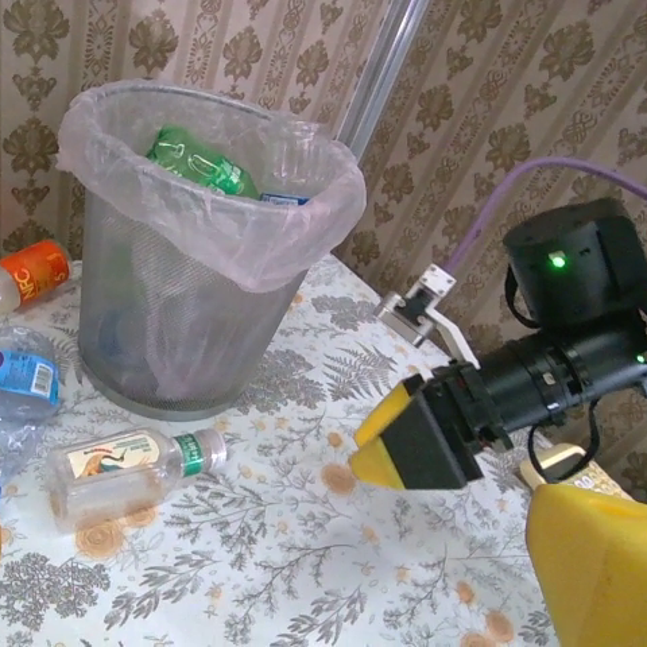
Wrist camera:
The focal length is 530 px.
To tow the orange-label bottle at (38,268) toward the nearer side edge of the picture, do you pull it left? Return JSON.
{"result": "yes"}
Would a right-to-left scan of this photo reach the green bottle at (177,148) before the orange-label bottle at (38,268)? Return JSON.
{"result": "yes"}
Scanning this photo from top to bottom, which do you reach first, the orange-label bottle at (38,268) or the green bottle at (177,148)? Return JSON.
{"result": "the green bottle"}
